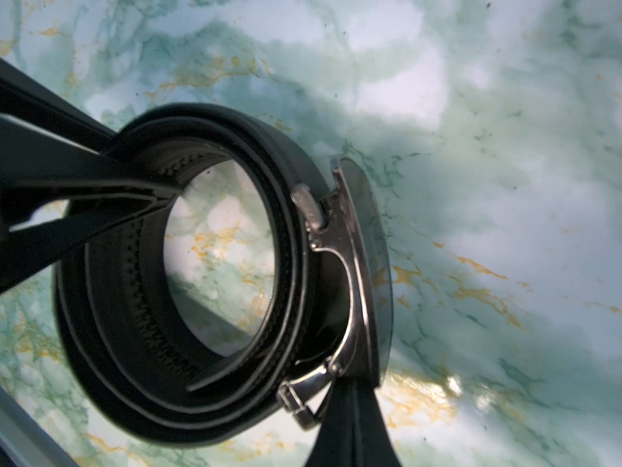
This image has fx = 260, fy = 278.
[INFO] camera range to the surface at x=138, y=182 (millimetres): 118
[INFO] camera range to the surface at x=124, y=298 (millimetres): 141
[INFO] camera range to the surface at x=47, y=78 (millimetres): 195
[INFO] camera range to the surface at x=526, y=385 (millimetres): 91
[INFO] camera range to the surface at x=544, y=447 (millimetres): 90
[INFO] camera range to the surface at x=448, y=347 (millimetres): 102
